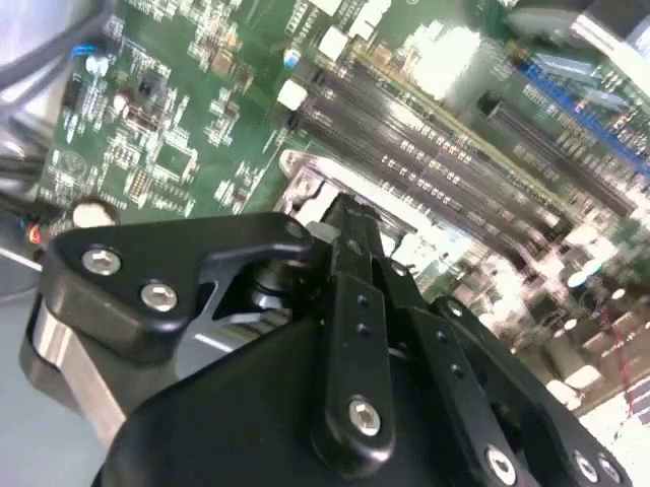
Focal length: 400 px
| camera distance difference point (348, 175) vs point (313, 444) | 5 inches |
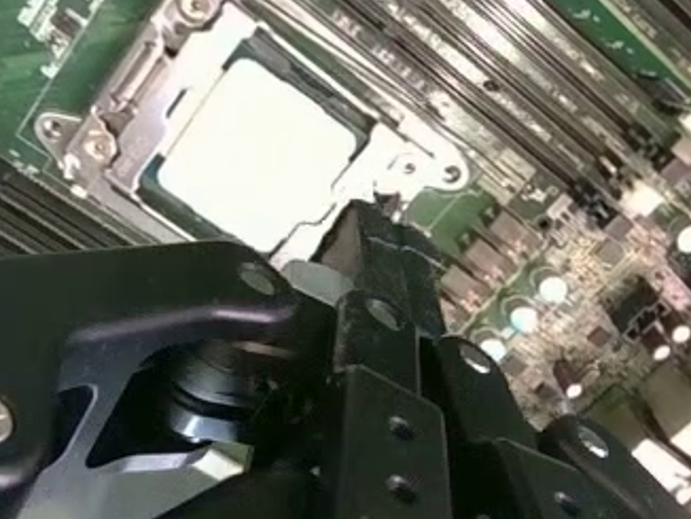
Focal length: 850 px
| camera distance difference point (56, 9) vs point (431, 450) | 5 inches |
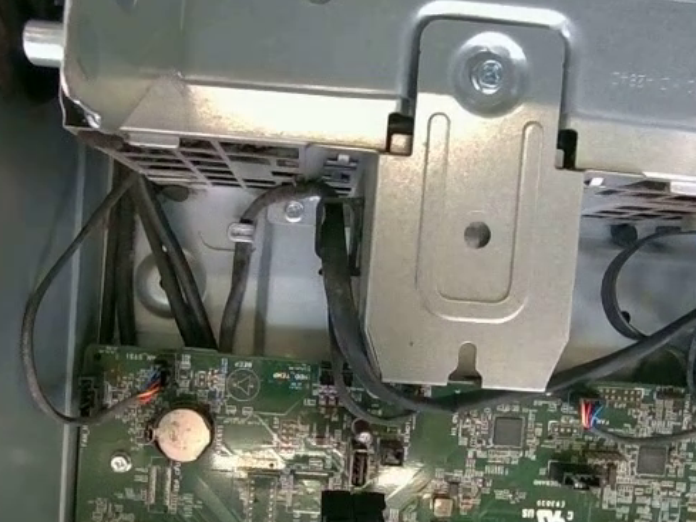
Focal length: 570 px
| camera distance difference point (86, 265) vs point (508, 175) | 3 inches |
